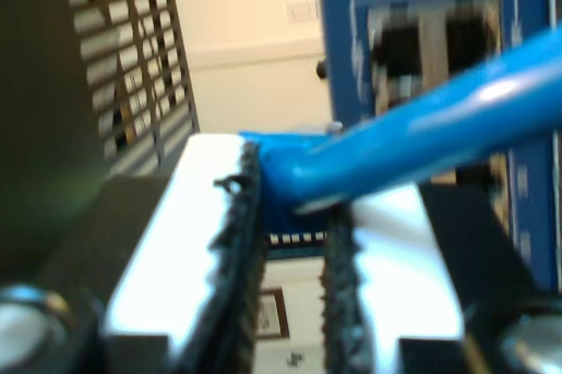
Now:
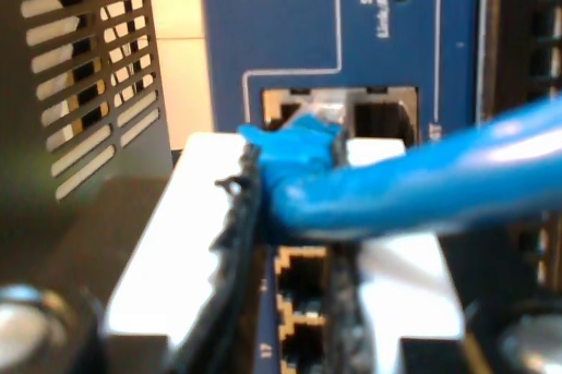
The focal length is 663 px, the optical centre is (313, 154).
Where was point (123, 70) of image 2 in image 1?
[160, 85]
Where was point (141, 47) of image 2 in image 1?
[173, 64]
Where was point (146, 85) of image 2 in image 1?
[179, 100]
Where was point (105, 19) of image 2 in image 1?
[142, 36]
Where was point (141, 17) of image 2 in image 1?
[171, 36]
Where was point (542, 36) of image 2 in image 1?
out of view
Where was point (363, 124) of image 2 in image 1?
[454, 28]
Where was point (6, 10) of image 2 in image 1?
[62, 26]
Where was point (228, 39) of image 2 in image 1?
out of view
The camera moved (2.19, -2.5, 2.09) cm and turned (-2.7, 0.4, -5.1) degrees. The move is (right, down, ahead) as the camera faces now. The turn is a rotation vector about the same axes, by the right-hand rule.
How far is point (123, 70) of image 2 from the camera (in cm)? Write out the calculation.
Same point in image 1: (160, 85)
Lens distortion: small
With the camera's turn undone = (160, 85) rotated by (2.7, -0.4, 5.1) degrees = (162, 39)
Disparity in x = 162 - 123 = 39 px
Pixels from centre = 162 - 313 = -151 px
Depth = (focal length · move right - pixels from centre · move ahead) / disparity = (663 · 2.19 - (-151) · 2.09) / 39 = (1451.97 - (-315.59)) / 39 = 1767.56 / 39 = 45.3 cm
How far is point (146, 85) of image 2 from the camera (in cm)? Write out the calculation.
Same point in image 1: (179, 100)
Lens distortion: small
With the camera's turn undone = (179, 100) rotated by (2.7, -0.4, 5.1) degrees = (180, 56)
Disparity in x = 180 - 146 = 34 px
Pixels from centre = 180 - 313 = -133 px
Depth = (focal length · move right - pixels from centre · move ahead) / disparity = (663 · 2.19 - (-133) · 2.09) / 34 = (1451.97 - (-277.97)) / 34 = 1729.94 / 34 = 50.9 cm
